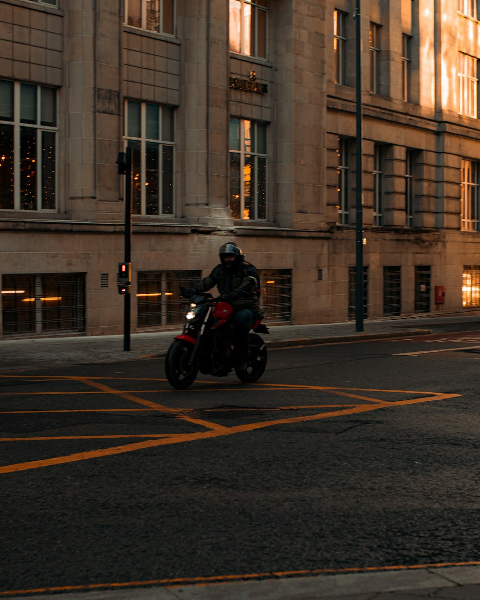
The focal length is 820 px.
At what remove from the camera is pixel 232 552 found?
4.31 m

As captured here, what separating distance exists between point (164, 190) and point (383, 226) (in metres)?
10.4

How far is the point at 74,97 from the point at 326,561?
17.9m

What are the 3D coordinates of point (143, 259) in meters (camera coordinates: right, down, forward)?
(-2.53, -1.05, 21.42)

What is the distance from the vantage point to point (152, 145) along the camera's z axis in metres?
22.5

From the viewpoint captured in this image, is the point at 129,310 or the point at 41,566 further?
the point at 129,310

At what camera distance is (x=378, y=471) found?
607 centimetres

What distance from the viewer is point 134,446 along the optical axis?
686 centimetres

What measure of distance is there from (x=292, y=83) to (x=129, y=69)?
617cm

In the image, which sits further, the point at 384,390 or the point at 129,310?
the point at 129,310

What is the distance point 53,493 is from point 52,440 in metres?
1.72

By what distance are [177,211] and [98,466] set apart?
17.3m

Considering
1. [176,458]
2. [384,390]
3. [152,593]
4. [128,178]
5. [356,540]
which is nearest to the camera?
[152,593]

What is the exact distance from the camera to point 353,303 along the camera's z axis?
28578 millimetres

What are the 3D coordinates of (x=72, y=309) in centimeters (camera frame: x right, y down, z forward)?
(-415, 23, 2017)

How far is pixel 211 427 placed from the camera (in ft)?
25.2

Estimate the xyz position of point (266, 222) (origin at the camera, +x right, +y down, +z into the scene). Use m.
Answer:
(0.82, -2.41, 25.55)

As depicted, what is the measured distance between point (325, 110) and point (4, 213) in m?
12.2

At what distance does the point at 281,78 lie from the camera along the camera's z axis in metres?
25.8

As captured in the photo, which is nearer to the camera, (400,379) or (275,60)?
(400,379)

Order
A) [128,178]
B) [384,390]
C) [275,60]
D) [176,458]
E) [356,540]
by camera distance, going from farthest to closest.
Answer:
[275,60] > [128,178] > [384,390] > [176,458] > [356,540]

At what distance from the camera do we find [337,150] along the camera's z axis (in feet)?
91.3

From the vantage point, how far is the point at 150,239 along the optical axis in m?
21.5
